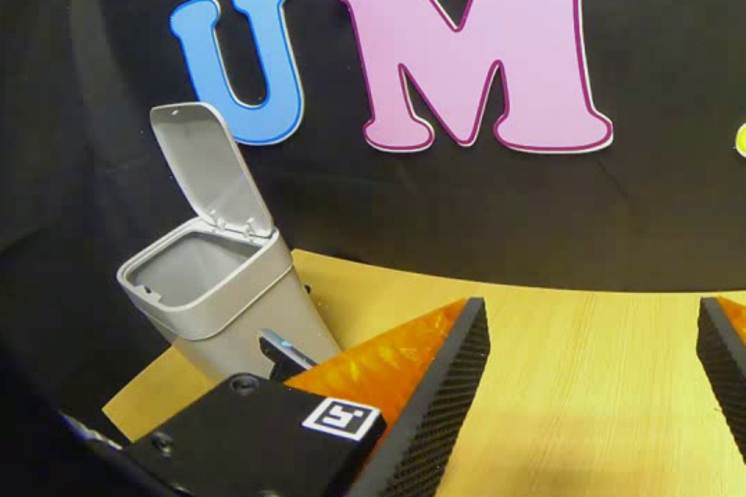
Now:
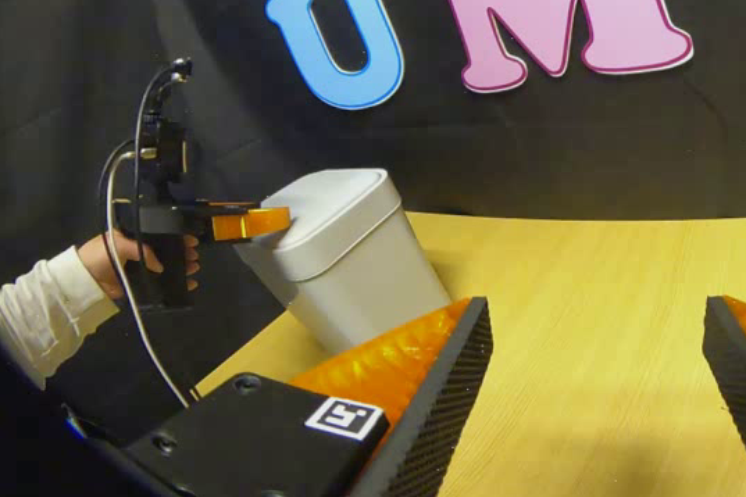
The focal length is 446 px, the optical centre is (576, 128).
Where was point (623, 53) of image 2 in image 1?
[538, 132]
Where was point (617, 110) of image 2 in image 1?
[526, 184]
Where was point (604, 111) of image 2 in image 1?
[512, 184]
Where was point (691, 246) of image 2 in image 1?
[594, 310]
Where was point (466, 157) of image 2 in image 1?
[360, 211]
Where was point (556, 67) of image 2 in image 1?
[465, 136]
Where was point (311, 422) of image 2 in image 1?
on the gripper
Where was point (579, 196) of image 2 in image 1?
[476, 261]
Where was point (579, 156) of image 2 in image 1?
[479, 224]
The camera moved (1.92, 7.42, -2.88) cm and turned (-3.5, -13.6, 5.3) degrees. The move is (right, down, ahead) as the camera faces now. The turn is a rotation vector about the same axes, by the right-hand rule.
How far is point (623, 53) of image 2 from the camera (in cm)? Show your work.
In image 1: (538, 132)
Lens distortion: too large to triangulate
Depth: about 55.6 cm
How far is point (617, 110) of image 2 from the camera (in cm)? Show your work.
In image 1: (526, 184)
Lens distortion: too large to triangulate
Depth: about 60.2 cm
